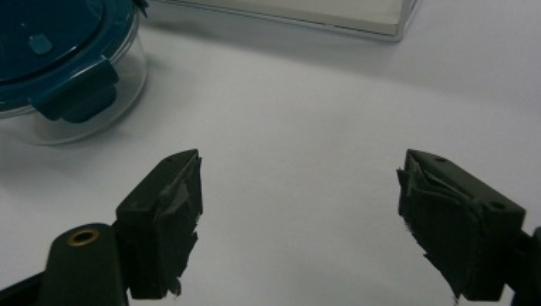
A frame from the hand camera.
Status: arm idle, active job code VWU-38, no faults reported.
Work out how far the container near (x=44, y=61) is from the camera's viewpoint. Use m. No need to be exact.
approximately 0.19 m
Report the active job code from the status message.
The active job code is VWU-38.
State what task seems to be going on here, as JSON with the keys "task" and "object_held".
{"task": "unclear, possibly moving toward something to grasp", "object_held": null}
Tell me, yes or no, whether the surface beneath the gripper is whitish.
Yes, it's whitish.
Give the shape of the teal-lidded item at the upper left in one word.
Round
